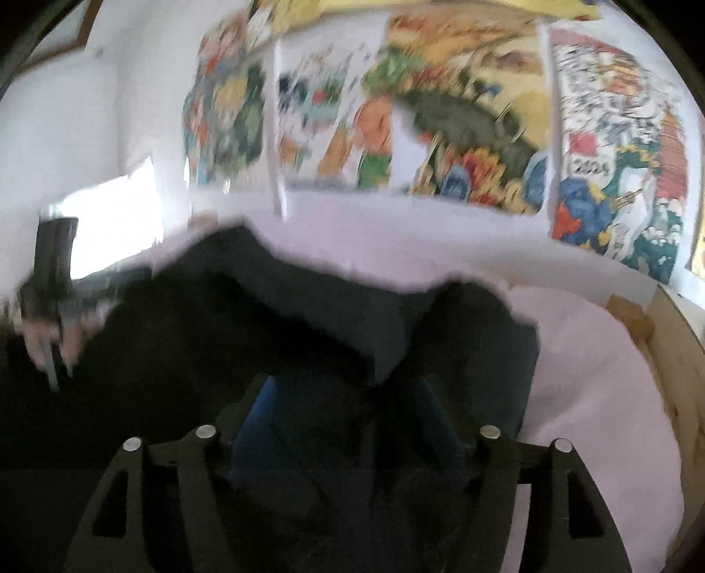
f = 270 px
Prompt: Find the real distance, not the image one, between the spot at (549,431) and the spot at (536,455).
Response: about 12.2 cm

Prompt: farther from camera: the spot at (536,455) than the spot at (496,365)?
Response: no

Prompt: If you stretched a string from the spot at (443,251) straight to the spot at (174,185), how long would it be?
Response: about 108.4 cm

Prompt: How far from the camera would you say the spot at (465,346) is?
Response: about 17.2 cm

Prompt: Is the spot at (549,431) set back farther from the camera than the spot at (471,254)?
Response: no

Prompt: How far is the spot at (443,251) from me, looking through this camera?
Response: about 43.7 cm

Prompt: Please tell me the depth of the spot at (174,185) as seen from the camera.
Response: about 88.6 cm

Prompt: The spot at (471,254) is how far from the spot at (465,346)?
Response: about 29.1 cm

